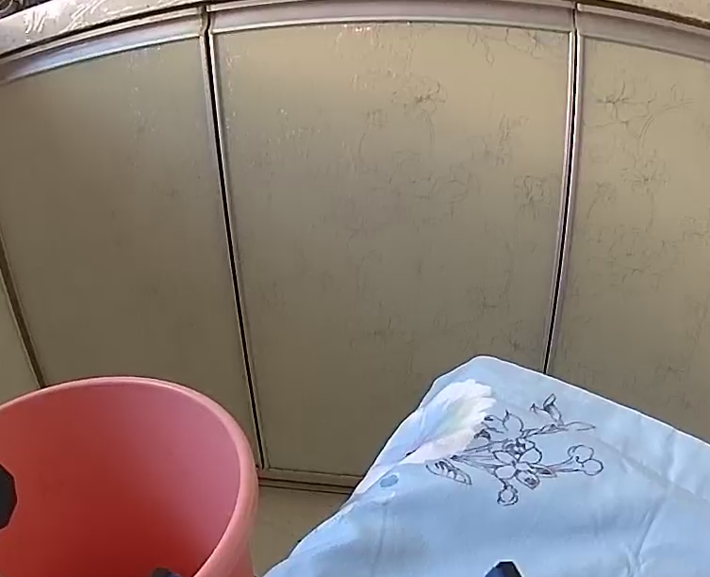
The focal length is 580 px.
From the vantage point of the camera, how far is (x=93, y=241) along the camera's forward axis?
736 mm

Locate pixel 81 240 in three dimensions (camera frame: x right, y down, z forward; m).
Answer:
(-0.370, -0.080, 0.738)

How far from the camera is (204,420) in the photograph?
1.030ft

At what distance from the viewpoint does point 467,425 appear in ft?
0.930

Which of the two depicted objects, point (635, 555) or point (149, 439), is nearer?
point (635, 555)

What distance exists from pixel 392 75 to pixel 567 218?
24.6cm

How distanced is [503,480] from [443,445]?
3.6 centimetres

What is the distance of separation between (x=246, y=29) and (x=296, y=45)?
2.36 inches

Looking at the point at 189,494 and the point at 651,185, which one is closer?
the point at 189,494

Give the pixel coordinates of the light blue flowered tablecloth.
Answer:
(520, 557)

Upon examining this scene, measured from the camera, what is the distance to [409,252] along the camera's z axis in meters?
0.681

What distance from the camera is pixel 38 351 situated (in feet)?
2.735

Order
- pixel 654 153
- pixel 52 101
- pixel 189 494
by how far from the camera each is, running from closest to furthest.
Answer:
1. pixel 189 494
2. pixel 654 153
3. pixel 52 101

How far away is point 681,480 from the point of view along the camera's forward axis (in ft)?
0.811

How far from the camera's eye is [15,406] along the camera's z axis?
0.324m

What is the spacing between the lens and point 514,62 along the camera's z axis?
57.1cm

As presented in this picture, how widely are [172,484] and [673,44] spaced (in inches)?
25.09

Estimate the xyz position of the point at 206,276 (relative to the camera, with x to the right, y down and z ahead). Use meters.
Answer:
(-0.189, -0.019, 0.735)
